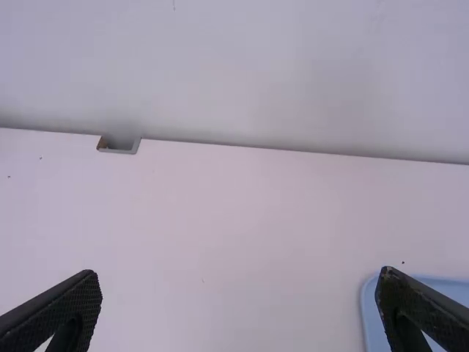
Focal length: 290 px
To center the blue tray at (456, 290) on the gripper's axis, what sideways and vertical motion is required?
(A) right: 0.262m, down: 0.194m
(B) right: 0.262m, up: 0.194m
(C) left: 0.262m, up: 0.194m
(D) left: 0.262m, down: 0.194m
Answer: A
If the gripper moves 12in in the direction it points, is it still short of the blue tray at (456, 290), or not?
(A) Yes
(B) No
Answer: B
